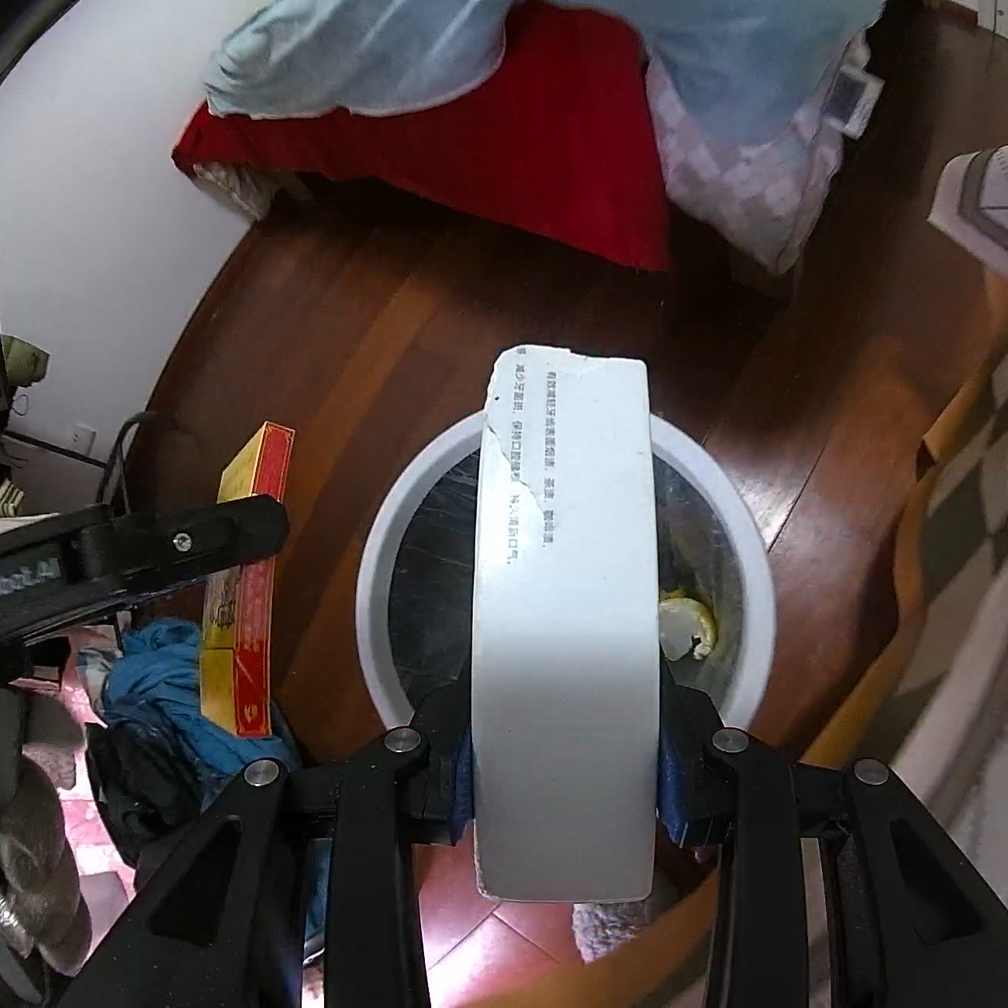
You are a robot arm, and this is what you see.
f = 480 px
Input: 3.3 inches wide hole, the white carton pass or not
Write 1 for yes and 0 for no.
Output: 1
